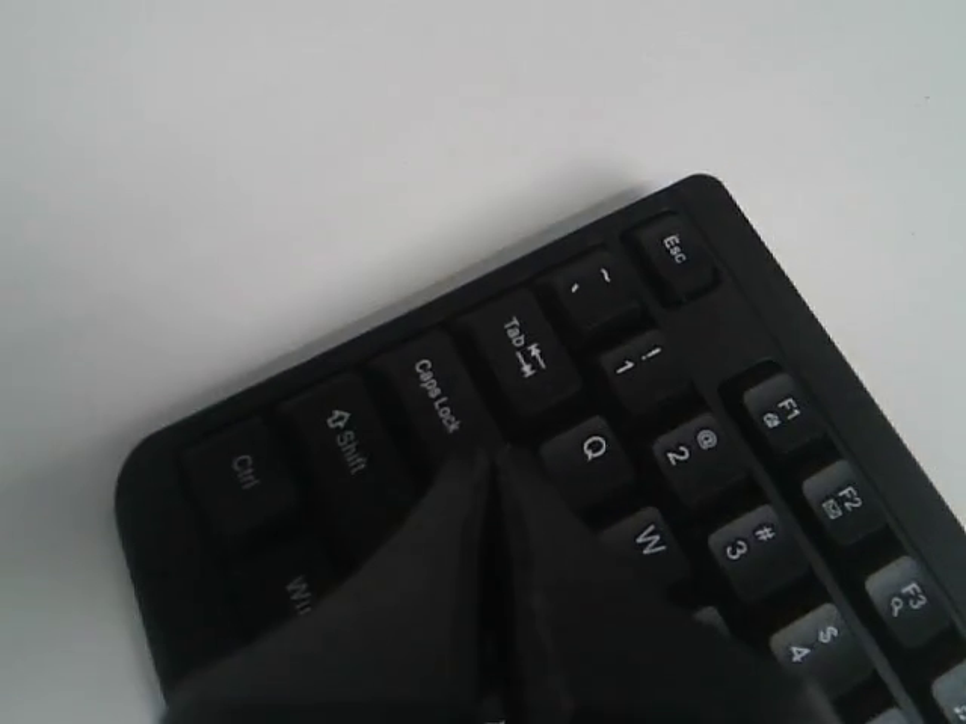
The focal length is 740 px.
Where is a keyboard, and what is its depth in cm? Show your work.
Position in the image: (649, 353)
Endpoints: (174, 424), (910, 454)
Apparent span = √((910 − 174)² + (454 − 424)²) = 737 px
Real span ≈ 14.1 cm
Depth = focal length × real span / apparent span = 740 × 14.1 / 737 = 14.2 cm
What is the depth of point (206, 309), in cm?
16.4
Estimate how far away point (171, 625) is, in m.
0.132
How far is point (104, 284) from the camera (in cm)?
16.4
